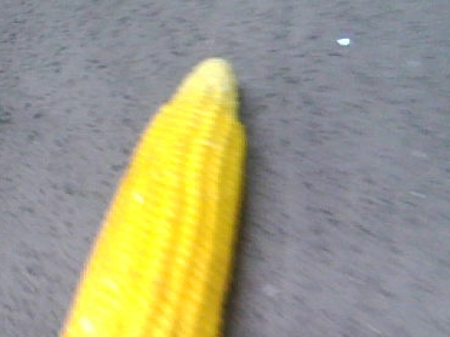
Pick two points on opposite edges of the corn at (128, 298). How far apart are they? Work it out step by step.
Real size ≈ 4.8 cm
Edge pixels: (79, 288), (220, 319)
Size in the image = √((220 − 79)² + (319 − 288)²) = 144 px
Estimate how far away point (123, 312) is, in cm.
18.6
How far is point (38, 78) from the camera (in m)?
0.30
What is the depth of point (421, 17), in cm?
28.3
